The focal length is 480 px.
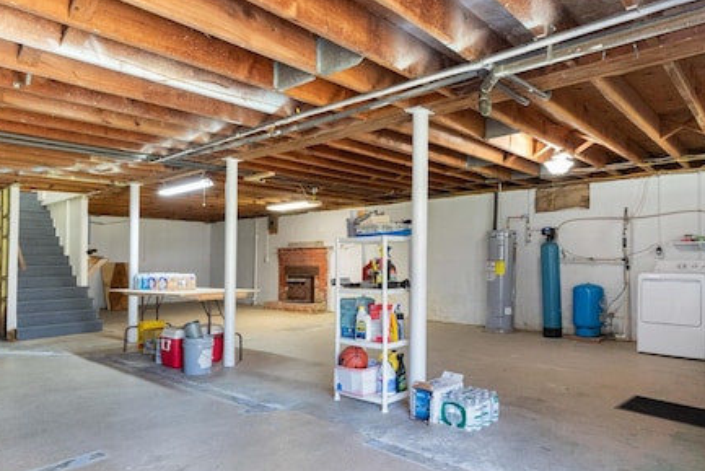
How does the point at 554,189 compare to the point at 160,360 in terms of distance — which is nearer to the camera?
the point at 160,360

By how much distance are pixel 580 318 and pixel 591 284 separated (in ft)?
1.80

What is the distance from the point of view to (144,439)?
317cm

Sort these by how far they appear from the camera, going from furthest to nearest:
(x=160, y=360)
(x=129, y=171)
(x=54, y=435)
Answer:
(x=129, y=171) > (x=160, y=360) > (x=54, y=435)

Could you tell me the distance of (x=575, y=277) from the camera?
284 inches

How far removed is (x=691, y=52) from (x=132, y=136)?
4.79m

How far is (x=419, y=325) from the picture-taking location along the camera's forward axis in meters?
3.65

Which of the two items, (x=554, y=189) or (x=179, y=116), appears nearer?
(x=179, y=116)

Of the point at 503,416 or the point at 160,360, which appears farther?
the point at 160,360

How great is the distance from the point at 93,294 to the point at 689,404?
11.7 m

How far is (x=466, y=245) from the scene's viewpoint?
341 inches

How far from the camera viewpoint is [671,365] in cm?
494

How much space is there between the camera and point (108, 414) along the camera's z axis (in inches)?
146

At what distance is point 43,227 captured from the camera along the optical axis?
9.48 metres

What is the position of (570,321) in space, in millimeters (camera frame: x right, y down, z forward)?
(3411, 1351, 7168)

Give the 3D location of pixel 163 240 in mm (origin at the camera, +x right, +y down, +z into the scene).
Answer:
(-5014, 173, 13476)

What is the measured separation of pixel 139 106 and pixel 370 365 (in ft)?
9.37

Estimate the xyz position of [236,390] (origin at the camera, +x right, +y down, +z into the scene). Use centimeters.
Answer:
(-101, 139, 433)

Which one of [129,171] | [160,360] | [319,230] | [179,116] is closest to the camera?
[179,116]

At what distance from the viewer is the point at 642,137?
5541 millimetres

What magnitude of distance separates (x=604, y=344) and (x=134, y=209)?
710cm

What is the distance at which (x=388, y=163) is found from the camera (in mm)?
6431

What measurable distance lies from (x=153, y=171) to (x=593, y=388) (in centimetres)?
593
